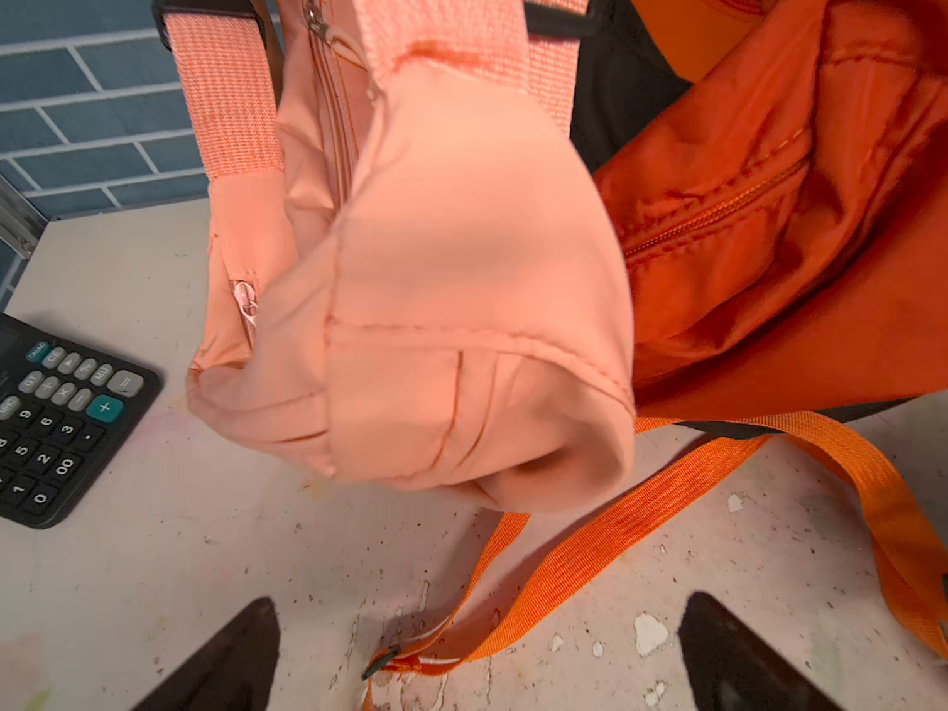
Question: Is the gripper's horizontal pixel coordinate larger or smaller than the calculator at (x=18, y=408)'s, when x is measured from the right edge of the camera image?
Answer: smaller

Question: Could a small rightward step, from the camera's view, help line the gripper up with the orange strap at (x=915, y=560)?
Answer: yes

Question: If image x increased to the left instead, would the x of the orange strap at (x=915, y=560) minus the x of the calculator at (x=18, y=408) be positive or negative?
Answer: negative

